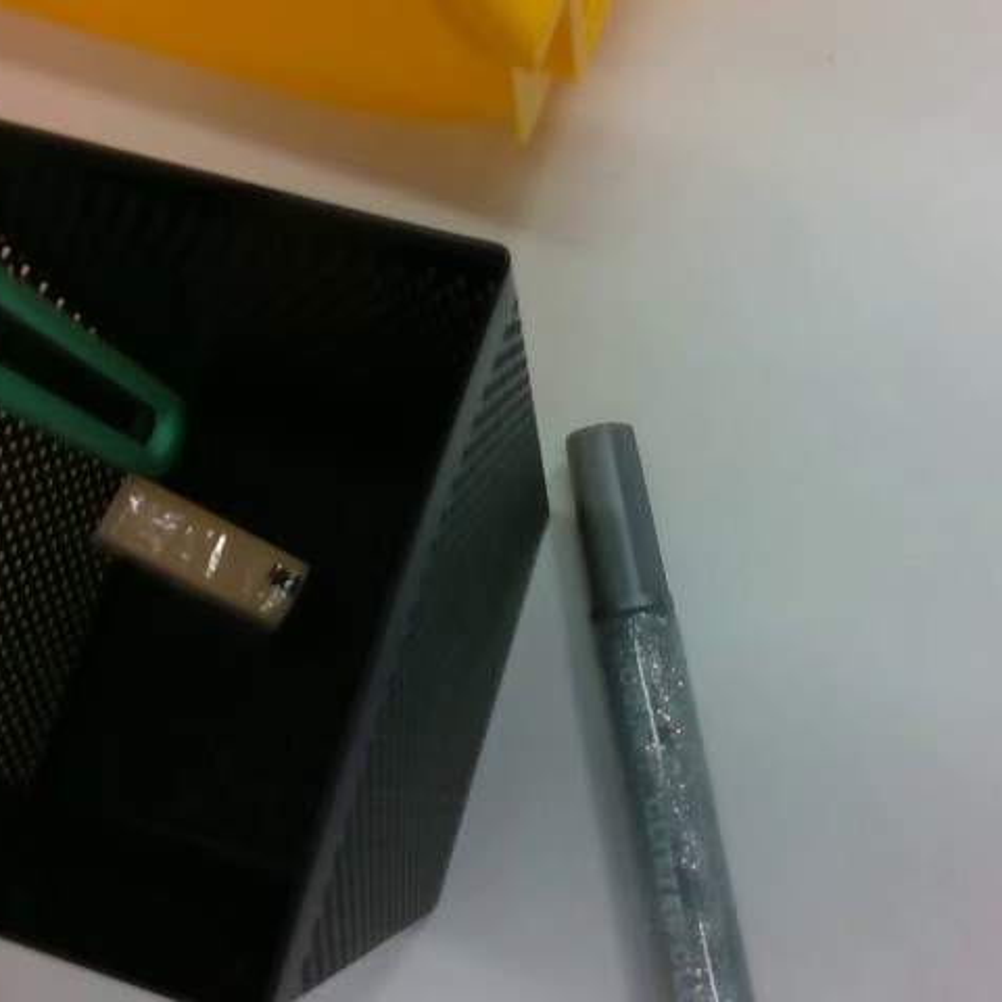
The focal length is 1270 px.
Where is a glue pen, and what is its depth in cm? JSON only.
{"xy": [656, 710], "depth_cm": 20.5}
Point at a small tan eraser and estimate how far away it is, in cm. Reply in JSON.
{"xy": [203, 556], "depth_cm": 19.9}
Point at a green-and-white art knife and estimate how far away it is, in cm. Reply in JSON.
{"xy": [3, 332], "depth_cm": 16.5}
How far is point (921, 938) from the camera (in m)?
0.20
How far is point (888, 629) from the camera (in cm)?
21.1
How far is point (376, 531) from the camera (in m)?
0.22
